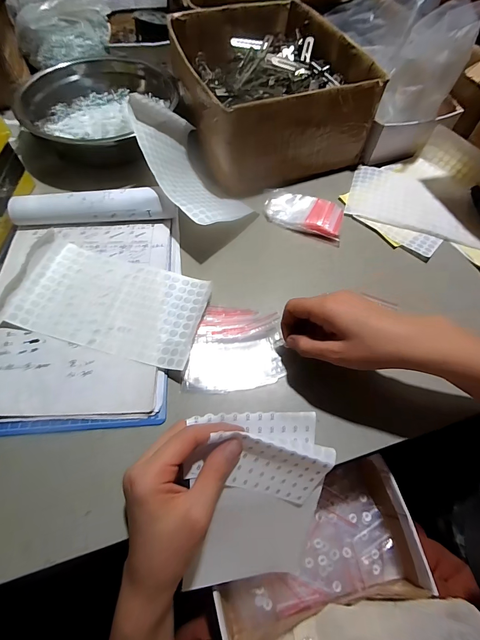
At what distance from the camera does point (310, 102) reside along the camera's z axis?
411mm

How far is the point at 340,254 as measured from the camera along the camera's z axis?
43.8 cm

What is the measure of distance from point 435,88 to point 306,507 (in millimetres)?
591

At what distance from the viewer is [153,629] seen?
234 mm

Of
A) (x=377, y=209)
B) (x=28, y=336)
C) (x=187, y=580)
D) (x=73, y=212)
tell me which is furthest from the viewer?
(x=377, y=209)

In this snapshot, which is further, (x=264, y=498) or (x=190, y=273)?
(x=190, y=273)

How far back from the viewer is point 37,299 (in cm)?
37.0

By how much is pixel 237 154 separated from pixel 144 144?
126mm

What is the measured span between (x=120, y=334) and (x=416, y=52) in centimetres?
59.3

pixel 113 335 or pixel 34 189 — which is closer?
pixel 113 335

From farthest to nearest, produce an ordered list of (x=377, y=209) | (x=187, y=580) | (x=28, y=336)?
(x=377, y=209) > (x=28, y=336) > (x=187, y=580)

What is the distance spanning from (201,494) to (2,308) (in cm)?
30.0

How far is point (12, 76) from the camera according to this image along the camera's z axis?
553 mm

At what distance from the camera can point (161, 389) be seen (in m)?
0.334

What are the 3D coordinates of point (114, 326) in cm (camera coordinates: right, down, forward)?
(-14.7, 0.7, 36.2)

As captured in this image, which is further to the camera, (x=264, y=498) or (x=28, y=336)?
(x=28, y=336)

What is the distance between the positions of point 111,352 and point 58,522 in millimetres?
161

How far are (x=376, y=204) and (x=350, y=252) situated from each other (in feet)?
0.314

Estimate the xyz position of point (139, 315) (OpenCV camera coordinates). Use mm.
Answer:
(-120, -5, 370)

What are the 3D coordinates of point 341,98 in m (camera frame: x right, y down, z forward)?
(0.139, -0.304, 0.426)

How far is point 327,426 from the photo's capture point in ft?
1.081

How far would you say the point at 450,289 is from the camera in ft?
1.378

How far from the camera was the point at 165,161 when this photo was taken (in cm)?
44.7
